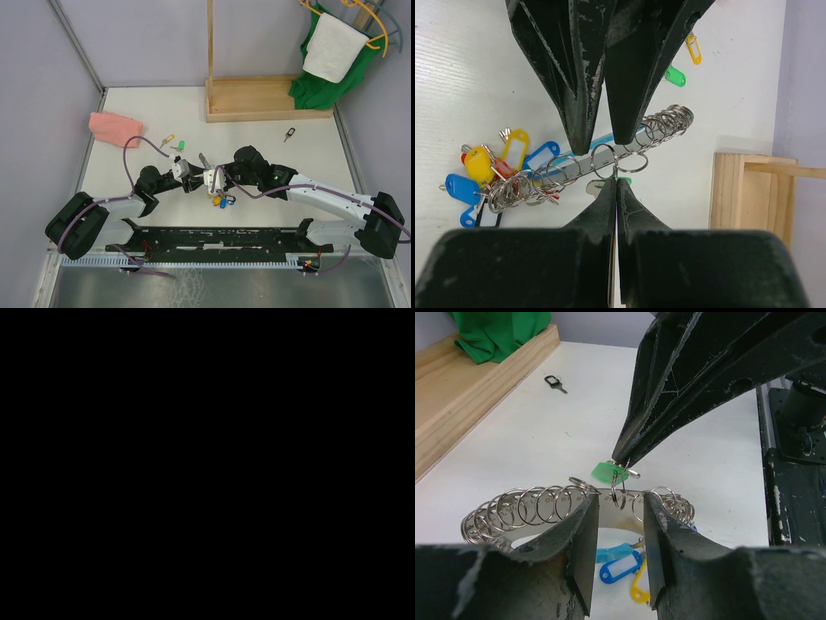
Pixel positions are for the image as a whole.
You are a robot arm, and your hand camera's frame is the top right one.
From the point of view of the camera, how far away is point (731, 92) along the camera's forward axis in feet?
1.575

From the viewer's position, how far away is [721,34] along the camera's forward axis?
45.4 cm

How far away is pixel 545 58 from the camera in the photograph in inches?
5.05

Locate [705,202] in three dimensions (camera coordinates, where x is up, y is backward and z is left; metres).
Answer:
(-0.086, -0.450, -0.152)

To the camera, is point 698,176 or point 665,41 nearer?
point 665,41

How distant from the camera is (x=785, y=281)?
0.098ft

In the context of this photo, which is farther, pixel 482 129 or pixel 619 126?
pixel 482 129

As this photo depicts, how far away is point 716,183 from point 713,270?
450 millimetres

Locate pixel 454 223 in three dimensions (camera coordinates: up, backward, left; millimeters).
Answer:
(-66, -236, 158)

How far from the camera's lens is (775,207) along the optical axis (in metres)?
0.569

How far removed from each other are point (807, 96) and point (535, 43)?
0.637m

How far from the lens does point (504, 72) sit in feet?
0.835

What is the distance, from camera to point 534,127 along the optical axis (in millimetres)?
274

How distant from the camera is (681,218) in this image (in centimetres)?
41.8

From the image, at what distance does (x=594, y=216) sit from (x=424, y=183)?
21.3 centimetres

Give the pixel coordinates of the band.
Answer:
(575, 170)

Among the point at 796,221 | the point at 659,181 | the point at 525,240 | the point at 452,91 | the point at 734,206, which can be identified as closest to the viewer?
the point at 525,240

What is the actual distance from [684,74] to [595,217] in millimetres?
362
